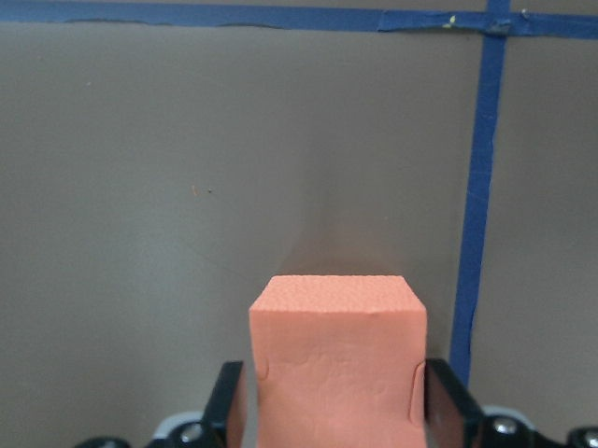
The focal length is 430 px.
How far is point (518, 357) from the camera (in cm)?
19.7
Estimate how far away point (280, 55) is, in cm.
19.5
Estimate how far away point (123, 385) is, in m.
0.21
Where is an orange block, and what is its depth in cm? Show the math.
Pixel: (339, 340)
Endpoints: (255, 361), (423, 361)
Size in the image = 423 - 255 = 168 px
Real size ≈ 5.5 cm
Depth = focal length * real size / size in the image = 430 * 5.5 / 168 = 14.1 cm
